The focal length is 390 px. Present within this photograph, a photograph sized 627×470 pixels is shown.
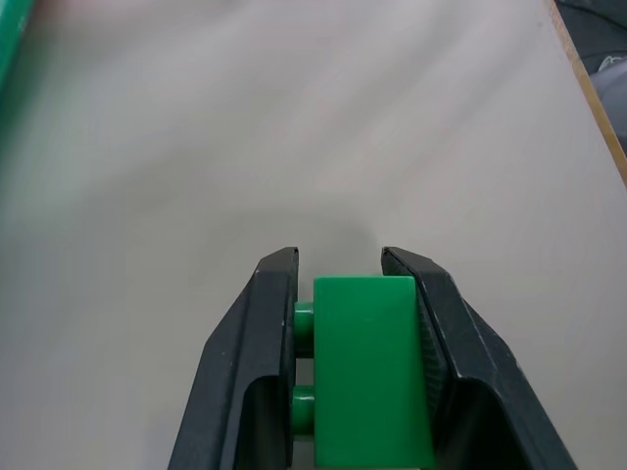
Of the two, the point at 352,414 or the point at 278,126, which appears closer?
the point at 352,414

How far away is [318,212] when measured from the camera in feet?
0.376

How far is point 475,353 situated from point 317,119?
9.2cm

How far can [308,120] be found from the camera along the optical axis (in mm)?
129

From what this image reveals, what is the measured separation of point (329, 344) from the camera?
0.071 m

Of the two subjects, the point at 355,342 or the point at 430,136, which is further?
the point at 430,136

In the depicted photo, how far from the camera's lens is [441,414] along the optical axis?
0.064 meters

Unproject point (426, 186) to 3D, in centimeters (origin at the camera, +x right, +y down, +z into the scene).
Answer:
(3.4, -1.5, 11.8)

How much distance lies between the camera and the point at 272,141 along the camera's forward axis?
126mm

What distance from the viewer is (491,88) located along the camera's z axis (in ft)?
0.443

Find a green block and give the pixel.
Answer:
(371, 366)

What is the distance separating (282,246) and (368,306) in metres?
0.042

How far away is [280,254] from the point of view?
0.296ft

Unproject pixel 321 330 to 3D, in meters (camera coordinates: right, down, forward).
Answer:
(0.002, 0.018, 0.072)

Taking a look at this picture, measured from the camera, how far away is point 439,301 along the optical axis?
0.074 meters

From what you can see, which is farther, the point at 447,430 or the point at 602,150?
the point at 602,150

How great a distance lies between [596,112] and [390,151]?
0.075m
